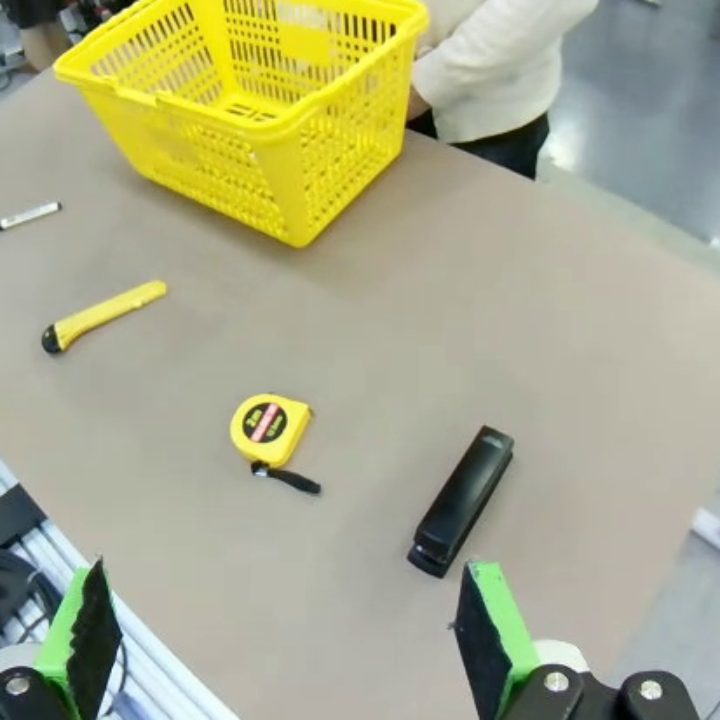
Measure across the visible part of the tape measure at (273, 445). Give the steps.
Actual span ≈ 7.4 cm
Endpoints: (267, 394), (277, 478)
Span in the image = sqrt((277 - 267)^2 + (478 - 394)^2) = 85 px
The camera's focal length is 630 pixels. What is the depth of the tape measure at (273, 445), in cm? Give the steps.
Distance from the camera = focal length * actual span / span in the image = 630 * 7.4 / 85 = 54.8 cm
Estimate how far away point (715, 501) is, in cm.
125.7
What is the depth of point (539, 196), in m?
0.626
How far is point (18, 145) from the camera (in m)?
0.894
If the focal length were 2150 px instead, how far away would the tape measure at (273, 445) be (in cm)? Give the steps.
Distance from the camera = focal length * actual span / span in the image = 2150 * 7.4 / 85 = 187.2 cm
